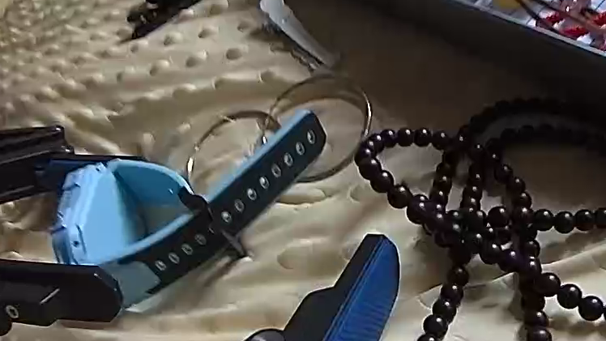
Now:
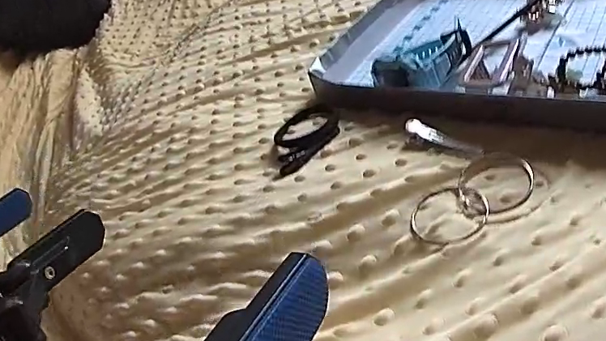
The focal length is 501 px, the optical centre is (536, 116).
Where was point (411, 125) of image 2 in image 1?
[267, 2]
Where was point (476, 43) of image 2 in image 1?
out of view
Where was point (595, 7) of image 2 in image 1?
out of view
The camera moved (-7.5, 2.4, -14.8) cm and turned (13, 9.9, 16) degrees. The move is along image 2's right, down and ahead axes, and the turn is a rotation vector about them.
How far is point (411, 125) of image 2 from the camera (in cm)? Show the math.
In image 1: (267, 2)
Lens distortion: too large to triangulate
Depth by eye ≈ 32.7 cm
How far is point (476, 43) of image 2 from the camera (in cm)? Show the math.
In image 1: out of view, so can't triangulate
Depth by eye ≈ 43.3 cm
